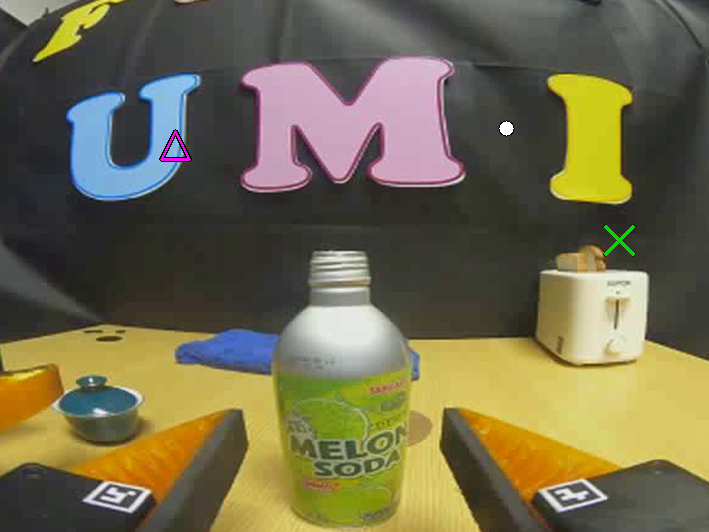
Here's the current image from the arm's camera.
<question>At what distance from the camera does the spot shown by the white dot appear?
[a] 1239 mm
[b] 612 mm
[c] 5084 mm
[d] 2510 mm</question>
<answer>b</answer>
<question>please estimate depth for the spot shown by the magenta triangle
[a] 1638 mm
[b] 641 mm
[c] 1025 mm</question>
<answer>b</answer>
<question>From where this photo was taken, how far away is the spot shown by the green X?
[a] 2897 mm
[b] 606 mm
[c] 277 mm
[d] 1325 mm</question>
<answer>b</answer>
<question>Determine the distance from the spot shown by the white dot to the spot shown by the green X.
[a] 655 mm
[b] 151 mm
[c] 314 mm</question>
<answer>c</answer>
